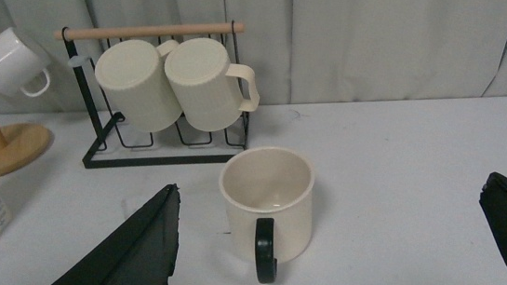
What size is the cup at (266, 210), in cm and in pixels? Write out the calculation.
Actual span ≈ 13.2 cm
Opposite edges: (266, 147), (266, 282)
Span in the image = 282 - 147 = 135 px
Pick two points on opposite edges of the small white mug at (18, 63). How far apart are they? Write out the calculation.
Actual span ≈ 7.5 cm
Opposite edges: (18, 31), (18, 88)
Span in the image = 88 - 31 = 57 px
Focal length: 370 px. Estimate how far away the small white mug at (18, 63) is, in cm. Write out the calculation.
Distance = focal length × actual span / span in the image = 370 × 7.5 / 57 = 48.7 cm
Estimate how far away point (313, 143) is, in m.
0.538
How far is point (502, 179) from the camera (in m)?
0.092
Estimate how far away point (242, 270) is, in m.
0.364
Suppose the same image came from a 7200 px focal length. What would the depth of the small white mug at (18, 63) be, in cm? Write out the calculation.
Distance = focal length × actual span / span in the image = 7200 × 7.5 / 57 = 947.4 cm
